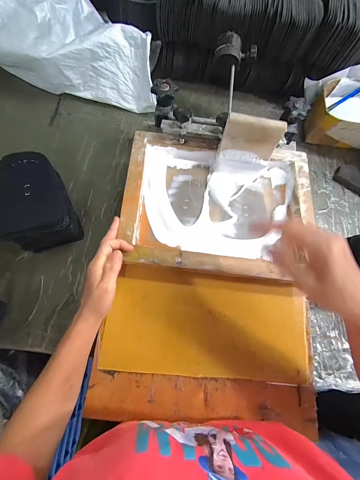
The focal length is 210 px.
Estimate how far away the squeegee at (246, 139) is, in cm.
39.5
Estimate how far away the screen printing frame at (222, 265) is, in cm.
40.5
